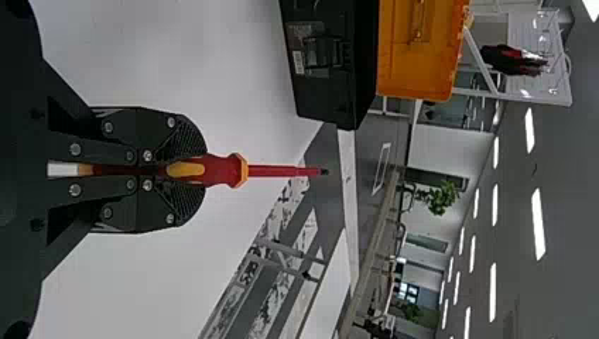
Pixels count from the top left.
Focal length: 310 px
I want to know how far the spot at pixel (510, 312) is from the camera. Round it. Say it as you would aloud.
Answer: five hundred six centimetres
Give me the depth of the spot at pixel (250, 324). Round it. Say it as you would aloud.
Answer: two hundred thirty-nine centimetres
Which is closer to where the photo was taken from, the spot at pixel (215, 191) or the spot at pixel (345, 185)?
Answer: the spot at pixel (215, 191)
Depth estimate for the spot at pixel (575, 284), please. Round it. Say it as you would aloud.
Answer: three hundred forty centimetres
